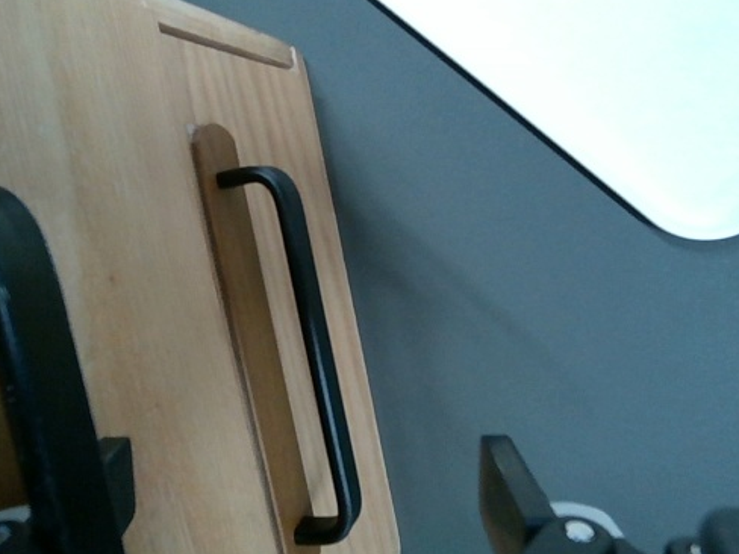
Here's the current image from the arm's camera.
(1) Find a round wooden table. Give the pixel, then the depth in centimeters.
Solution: I can't tell, because I don't see any round wooden table.
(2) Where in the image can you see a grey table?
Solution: (529,291)
